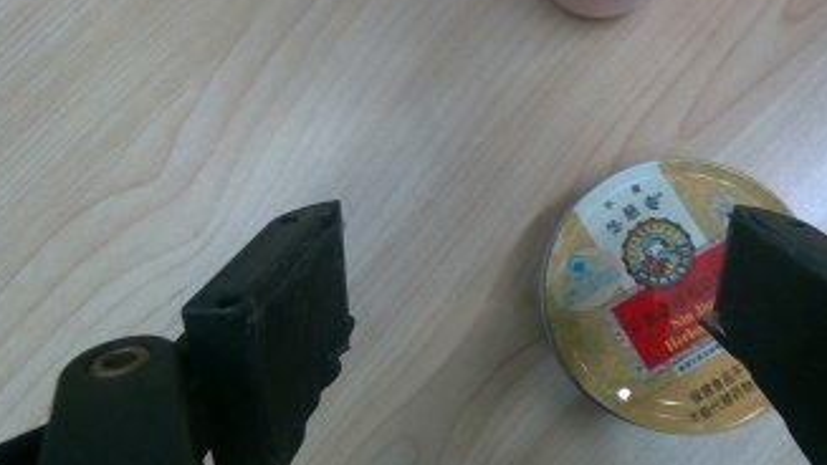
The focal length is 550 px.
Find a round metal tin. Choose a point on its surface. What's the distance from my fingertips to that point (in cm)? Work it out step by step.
Where the fingertips would meet: pixel (530, 259), depth ≈ 11.4 cm
Round metal tin: pixel (638, 246), depth ≈ 14.1 cm
Ahead = object depth - fingertip depth = 14.1 - 11.4 = 2.7 cm
Right of the fingertips ≈ 3.0 cm
Down from the fingertips ≈ -0.1 cm
Distance = sqrt(ahead^2 + right^2 + down^2) = sqrt(2.7^2 + 3.0^2 + (-0.1)^2) = 4.0 cm
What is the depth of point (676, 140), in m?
0.167
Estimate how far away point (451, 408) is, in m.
0.161
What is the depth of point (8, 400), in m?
0.173
